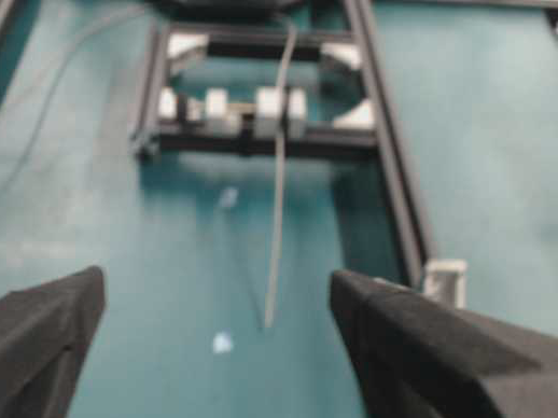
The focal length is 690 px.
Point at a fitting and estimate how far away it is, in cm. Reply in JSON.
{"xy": [447, 283], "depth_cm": 34.7}
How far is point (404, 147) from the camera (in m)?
0.460
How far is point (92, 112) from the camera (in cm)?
52.6
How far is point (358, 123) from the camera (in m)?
0.474
